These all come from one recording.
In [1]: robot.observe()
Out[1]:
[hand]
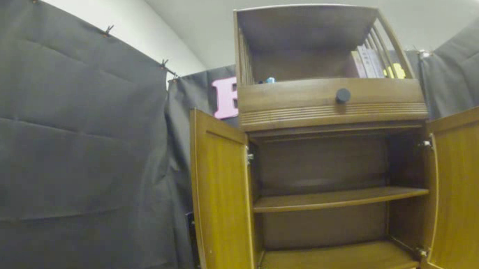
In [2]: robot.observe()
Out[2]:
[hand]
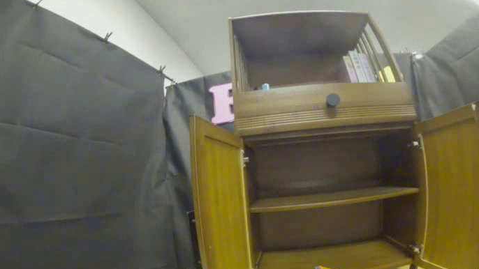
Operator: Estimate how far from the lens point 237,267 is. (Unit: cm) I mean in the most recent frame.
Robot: Approx. 48.7 cm
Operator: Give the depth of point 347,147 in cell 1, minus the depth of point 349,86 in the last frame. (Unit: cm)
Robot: 21.2 cm
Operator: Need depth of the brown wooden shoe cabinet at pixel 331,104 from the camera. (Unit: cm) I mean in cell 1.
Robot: Approx. 58.5 cm
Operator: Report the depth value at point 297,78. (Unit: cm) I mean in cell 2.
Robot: Approx. 104.3 cm
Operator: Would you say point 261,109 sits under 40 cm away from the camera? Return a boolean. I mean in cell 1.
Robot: False
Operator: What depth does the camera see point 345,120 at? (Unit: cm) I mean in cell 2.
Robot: Approx. 60.3 cm
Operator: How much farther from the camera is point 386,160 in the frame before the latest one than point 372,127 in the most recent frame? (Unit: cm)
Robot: 20.4 cm
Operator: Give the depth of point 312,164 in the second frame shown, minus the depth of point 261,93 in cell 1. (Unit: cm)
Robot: 24.2 cm
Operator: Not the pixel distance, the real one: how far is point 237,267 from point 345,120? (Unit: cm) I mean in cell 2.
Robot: Approx. 55.9 cm
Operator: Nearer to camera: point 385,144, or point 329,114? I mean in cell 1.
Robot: Point 329,114
